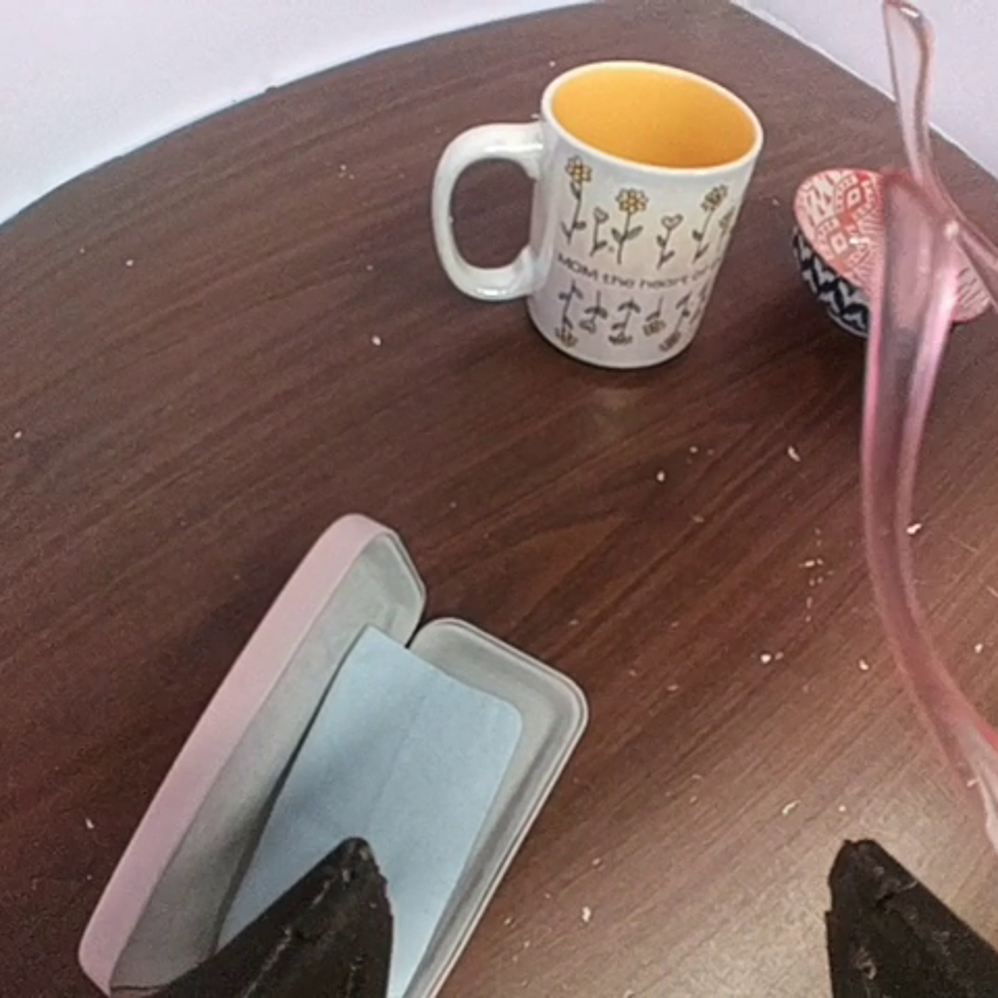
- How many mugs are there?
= One mug
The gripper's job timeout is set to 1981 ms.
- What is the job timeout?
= 1981 ms
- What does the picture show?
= A wrist or gripper camera view of a brown wooden table holding a flower-decorated mug, a patterned bowl and an open case, with a translucent pink object in front on the right.
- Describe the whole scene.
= A dark brown wood-grain table with a curved edge stands near pale walls, with small light crumbs scattered on it. On it are a white mug with a yellow interior, a small red and dark patterned bowl, and an open pink case with a light blue cloth inside. A translucent pink object crosses the right side, and two dark gripper tips show at the bottom.
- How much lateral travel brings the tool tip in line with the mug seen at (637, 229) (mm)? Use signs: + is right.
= +10
